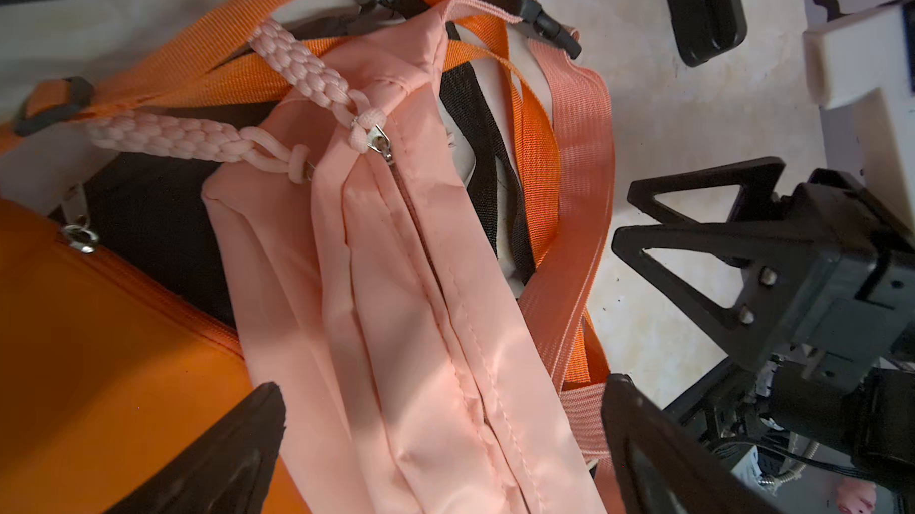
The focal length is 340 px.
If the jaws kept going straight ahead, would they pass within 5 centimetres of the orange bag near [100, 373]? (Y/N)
N
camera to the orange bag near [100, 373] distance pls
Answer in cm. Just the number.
12.4
